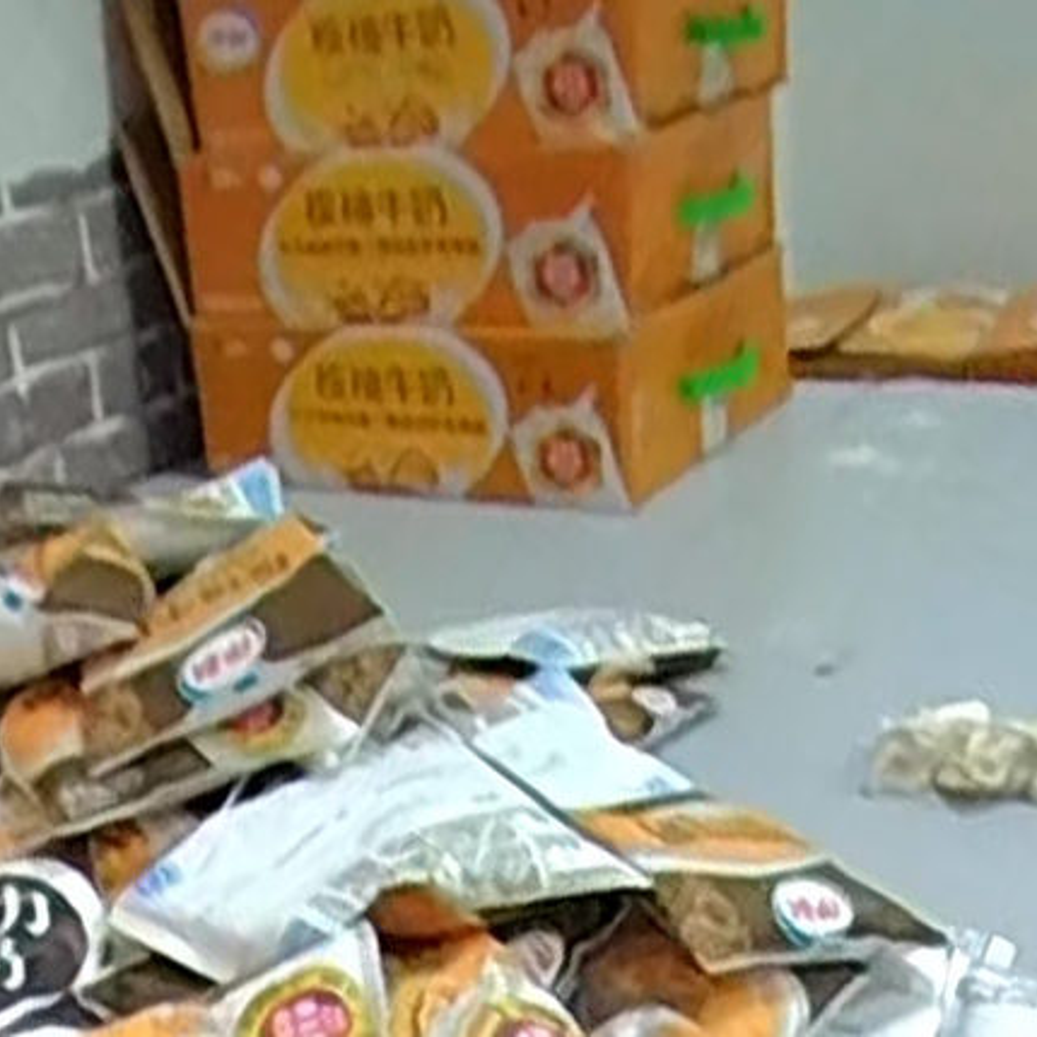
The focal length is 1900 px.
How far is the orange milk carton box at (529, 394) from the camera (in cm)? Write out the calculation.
Opposite edges: (206, 443), (791, 371)
Actual size ≈ 39.2 cm
Size in the image = sqrt((791 - 206)^2 + (443 - 371)^2) = 589 px
Distance = focal length * actual size / size in the image = 1900 * 39.2 / 589 = 126.5 cm
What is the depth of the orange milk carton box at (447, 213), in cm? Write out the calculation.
Opposite edges: (148, 226), (776, 209)
Actual size ≈ 40.4 cm
Size in the image = sqrt((776 - 148)^2 + (226 - 209)^2) = 628 px
Distance = focal length * actual size / size in the image = 1900 * 40.4 / 628 = 122.2 cm
